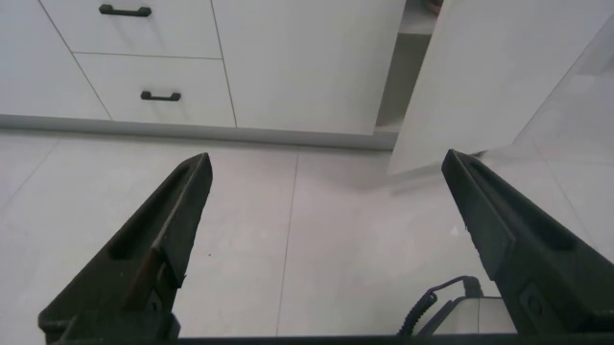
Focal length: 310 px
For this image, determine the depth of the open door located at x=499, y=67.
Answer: About 0.646m.
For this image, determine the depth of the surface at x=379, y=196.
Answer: About 0.809m.
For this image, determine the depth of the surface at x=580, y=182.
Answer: About 0.885m.
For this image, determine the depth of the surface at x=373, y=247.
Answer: About 0.721m.
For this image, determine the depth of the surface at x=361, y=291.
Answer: About 0.655m.
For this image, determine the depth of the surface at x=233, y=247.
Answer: About 0.708m.
